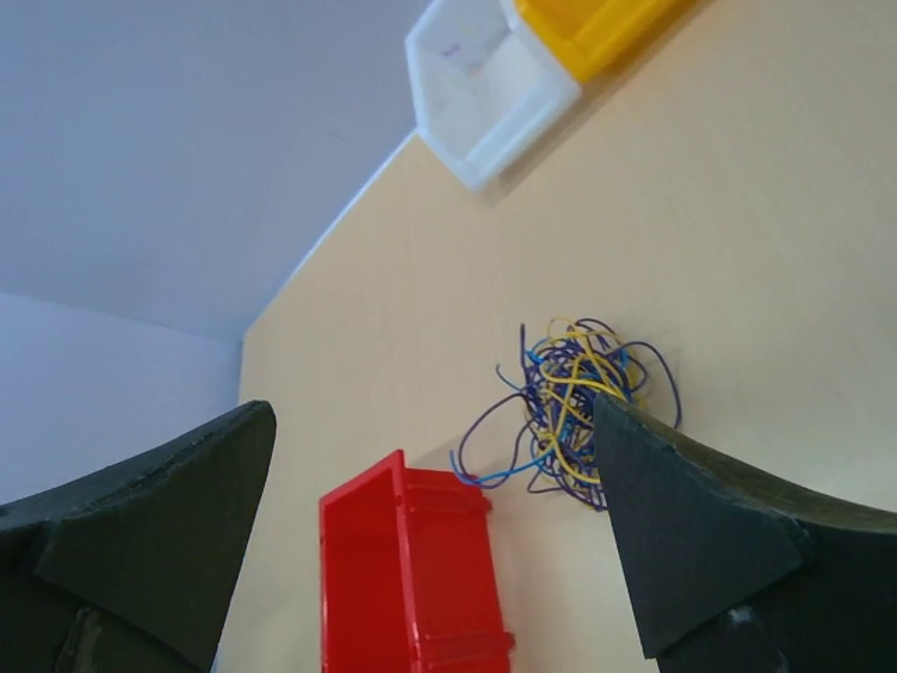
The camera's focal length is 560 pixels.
After a forward step of 2.5 centimetres, would the gripper's fingertips sit short of the red plastic bin at pixel column 409, row 596? Yes or no?
=> No
Does the yellow bin at pixel column 586, row 34 lie within 80 centimetres of the gripper's fingertips in a direct line? Yes or no?
=> Yes
Toward the yellow bin at pixel column 586, row 34 in the image: is the red plastic bin at pixel column 409, row 596 moved up or down?
=> up
Which horizontal direction in the frame leads the yellow bin at pixel column 586, row 34 to the red plastic bin at pixel column 409, row 596?
=> left
